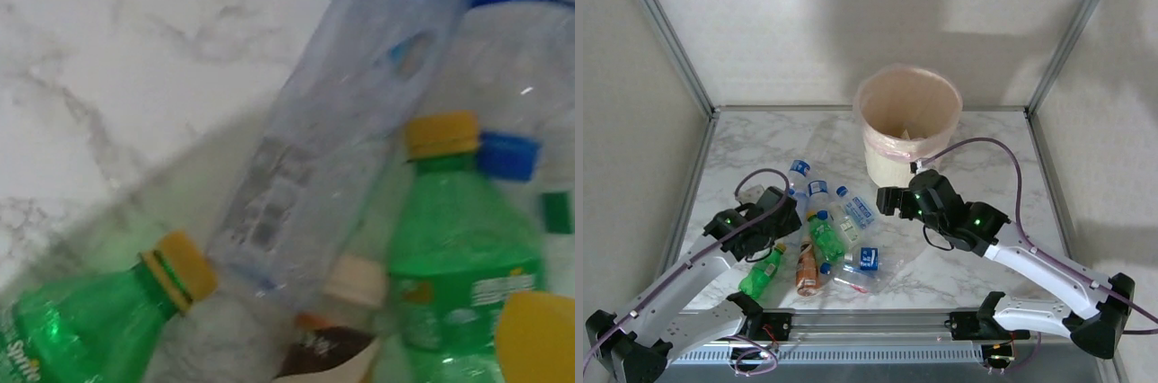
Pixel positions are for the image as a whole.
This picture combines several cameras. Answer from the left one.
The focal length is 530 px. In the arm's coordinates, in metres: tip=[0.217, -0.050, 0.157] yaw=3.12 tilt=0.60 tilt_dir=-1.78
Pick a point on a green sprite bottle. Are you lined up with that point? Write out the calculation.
Green sprite bottle: at (53, 369)
Where the gripper would land if lowered vertically: (196, 247)
Error right in the picture ≈ -0.050 m
Error up in the picture ≈ -0.040 m
Picture right, in the arm's axes = (cos(yaw), sin(yaw)) = (cos(3.12), sin(3.12)) = (-1.000, 0.022)
Picture up, in the arm's axes = (-sin(yaw), cos(yaw)) = (-0.022, -1.000)
Move = error right × picture right + error up × picture up = -0.050 × (-1.000, 0.022) + (-0.040) × (-0.022, -1.000) = (0.051, 0.039) m
New position = tip + move = (0.217, -0.050) + (0.051, 0.039) = (0.268, -0.011) m
Length of the move = √(0.051² + 0.039²) = 0.064 m
Lined up (within 0.02 m)? 0.064 ≥ 0.02, so no
